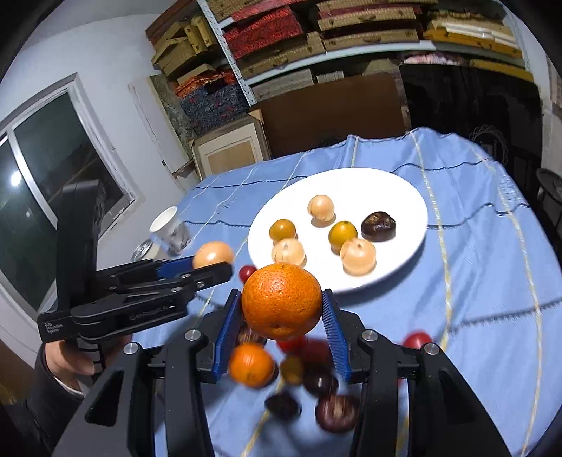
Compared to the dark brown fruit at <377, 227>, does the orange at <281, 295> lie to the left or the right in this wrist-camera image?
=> left
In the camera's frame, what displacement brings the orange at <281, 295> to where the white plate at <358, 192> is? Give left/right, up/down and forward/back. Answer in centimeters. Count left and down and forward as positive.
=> -12.9, -10.7, 24.3
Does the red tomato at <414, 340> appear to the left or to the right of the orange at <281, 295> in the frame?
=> right
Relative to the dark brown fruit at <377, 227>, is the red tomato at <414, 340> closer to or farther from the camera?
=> closer
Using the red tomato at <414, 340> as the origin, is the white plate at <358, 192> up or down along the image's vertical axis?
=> up
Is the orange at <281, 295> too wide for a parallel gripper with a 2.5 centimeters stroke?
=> yes
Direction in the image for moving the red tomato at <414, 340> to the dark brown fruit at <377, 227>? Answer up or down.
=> up
